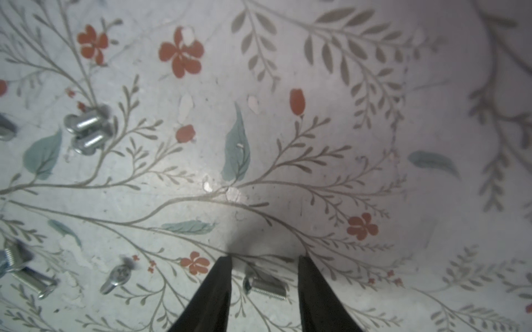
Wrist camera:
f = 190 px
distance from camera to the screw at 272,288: 0.103 m
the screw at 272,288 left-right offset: right by 0.004 m
